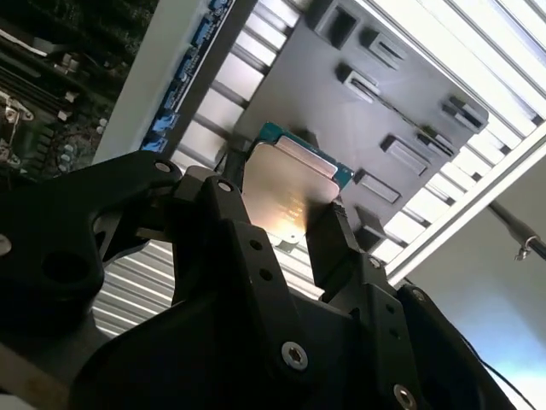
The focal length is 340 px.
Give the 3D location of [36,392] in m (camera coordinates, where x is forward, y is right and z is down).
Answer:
(0.055, -0.039, 0.031)

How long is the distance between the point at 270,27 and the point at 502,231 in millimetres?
1570

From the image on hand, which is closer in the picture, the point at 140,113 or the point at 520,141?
the point at 140,113

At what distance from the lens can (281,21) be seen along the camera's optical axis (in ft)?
1.008

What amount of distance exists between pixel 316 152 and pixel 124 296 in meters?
0.446

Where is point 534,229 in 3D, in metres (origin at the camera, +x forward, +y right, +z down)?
(1.448, 1.137, 0.108)

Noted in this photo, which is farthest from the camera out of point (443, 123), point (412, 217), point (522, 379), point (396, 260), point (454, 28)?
point (522, 379)

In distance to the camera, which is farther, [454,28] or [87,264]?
[454,28]

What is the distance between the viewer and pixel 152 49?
160 millimetres

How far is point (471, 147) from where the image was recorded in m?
0.375

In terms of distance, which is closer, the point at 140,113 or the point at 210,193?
the point at 210,193

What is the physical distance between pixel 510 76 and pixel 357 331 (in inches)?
14.49

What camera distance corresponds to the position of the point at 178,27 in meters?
0.155

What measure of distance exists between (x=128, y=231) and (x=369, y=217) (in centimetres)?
34.0

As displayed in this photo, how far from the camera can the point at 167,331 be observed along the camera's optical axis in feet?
0.215

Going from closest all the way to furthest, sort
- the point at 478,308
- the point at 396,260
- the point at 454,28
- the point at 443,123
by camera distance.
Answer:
the point at 454,28 < the point at 443,123 < the point at 396,260 < the point at 478,308

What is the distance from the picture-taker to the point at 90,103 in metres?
0.320

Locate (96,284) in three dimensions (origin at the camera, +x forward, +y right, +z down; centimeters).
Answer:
(6.3, -3.3, 1.5)

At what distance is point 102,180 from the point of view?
87 millimetres

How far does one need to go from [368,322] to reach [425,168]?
32.5 centimetres

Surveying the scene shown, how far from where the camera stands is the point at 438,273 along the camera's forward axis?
1603 mm

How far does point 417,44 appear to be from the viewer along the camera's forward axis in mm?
320

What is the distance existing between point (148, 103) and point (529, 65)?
36.5cm
